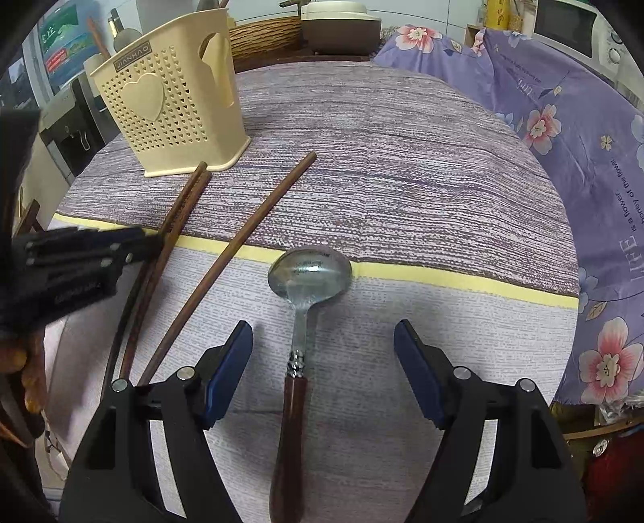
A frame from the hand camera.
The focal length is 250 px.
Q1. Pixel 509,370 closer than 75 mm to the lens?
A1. no

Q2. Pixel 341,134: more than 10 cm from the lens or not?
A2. yes

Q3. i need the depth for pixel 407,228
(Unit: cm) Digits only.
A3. 16.0

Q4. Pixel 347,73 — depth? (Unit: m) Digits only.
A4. 0.376

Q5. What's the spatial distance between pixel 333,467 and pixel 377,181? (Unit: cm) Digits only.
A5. 19.4

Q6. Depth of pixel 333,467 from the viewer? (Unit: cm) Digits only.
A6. 8.6

